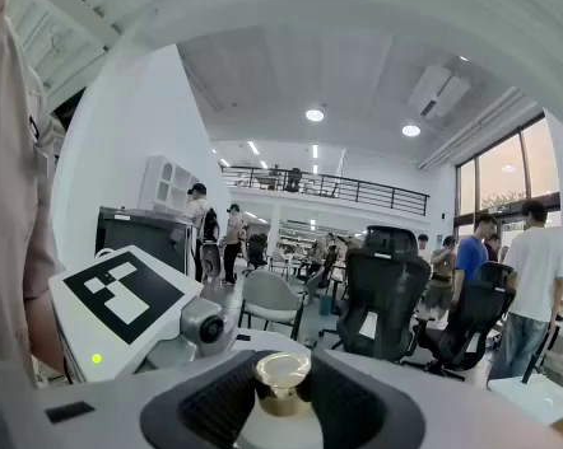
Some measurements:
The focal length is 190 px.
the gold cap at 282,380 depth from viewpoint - 80 mm.
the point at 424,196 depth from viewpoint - 4820 mm.
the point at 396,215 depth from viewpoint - 4938 mm.
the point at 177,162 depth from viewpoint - 2543 mm.
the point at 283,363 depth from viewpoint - 89 mm.
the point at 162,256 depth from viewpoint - 1065 mm.
